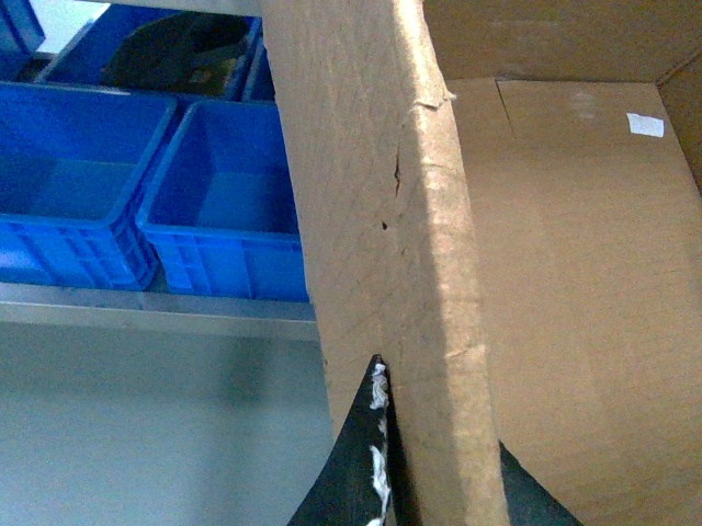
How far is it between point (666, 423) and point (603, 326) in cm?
6.9

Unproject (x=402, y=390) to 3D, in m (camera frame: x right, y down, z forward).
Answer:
(0.007, 0.021, 0.079)

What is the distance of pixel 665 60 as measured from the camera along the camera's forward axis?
326mm

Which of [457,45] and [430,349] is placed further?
[457,45]

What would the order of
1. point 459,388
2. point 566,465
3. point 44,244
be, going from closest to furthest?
point 459,388 → point 566,465 → point 44,244

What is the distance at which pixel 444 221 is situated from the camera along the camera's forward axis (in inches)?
2.40

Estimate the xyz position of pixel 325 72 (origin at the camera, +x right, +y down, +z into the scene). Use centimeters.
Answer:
(-1.0, -5.2, 11.4)

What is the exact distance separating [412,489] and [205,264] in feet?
2.079

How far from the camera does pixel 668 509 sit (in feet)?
0.826

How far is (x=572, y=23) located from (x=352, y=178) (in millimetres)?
262

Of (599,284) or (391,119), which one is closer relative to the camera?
(391,119)

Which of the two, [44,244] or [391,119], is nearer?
[391,119]

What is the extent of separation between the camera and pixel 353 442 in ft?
0.232

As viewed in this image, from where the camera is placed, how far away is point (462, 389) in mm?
58

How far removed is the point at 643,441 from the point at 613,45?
0.853 ft

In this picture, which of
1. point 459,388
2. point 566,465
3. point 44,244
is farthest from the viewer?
point 44,244

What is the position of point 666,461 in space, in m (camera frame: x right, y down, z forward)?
(0.181, 0.113, 0.262)

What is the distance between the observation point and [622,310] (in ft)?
0.926

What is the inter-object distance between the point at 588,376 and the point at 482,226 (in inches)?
4.40

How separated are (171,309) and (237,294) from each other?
0.106m

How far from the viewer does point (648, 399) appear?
27.1 centimetres

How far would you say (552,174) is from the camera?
30.4 centimetres

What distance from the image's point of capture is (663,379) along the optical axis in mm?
276
